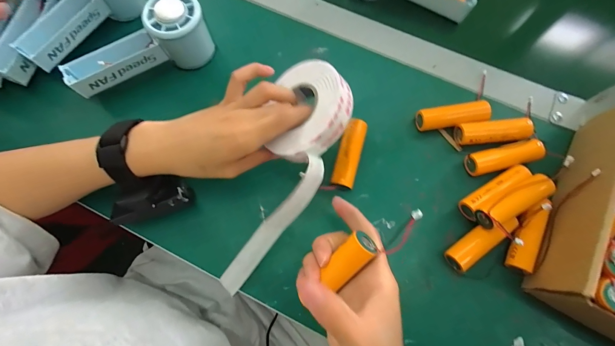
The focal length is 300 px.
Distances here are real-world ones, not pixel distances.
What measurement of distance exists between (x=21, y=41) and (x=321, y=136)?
32.7 centimetres

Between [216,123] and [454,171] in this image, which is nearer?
[216,123]

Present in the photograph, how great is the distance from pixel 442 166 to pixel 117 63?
13.84 inches

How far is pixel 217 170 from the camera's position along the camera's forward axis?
0.824ft

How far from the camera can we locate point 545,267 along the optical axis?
258 millimetres

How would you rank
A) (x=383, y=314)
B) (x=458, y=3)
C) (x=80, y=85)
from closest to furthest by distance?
(x=383, y=314)
(x=80, y=85)
(x=458, y=3)

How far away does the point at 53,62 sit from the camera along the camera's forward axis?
0.319 m

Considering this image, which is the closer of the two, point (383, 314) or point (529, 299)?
point (383, 314)

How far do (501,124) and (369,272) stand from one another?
21.7 centimetres

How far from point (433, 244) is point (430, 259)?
1.5 centimetres

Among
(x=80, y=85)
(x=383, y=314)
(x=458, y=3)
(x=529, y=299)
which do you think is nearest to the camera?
(x=383, y=314)

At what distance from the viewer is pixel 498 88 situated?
0.332m

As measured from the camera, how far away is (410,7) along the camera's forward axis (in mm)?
381

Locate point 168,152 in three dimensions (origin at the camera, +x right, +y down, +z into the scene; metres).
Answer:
(-0.113, -0.017, 0.242)

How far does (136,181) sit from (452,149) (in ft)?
1.023

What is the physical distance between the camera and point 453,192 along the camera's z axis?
0.303m

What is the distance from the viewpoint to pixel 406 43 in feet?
1.159

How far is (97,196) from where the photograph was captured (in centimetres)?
29.6

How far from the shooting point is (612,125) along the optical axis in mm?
263

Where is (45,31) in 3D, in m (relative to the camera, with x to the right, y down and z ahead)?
(-0.272, -0.147, 0.308)

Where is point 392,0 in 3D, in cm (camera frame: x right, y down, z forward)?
(10.9, -22.2, 38.1)

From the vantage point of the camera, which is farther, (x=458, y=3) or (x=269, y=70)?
(x=458, y=3)

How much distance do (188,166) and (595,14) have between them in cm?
70.7
